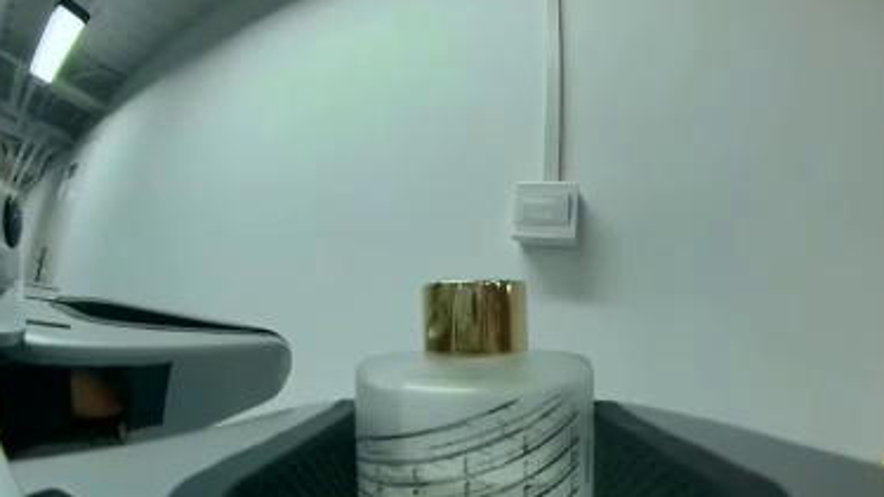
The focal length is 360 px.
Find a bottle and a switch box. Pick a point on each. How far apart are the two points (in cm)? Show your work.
Bottle: at (475, 493), depth ≈ 6.4 cm
Switch box: at (538, 210), depth ≈ 49.1 cm
Difference across the image ≈ 12.0 cm
Depth difference = 49.1 − 6.4 = 42.7 cm
Straight-line distance = √(difference across the image² + depth difference²) = √(12.0² + 42.7²) = 44.4 cm
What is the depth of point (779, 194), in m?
0.416
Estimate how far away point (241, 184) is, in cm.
83.7
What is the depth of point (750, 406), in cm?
35.2
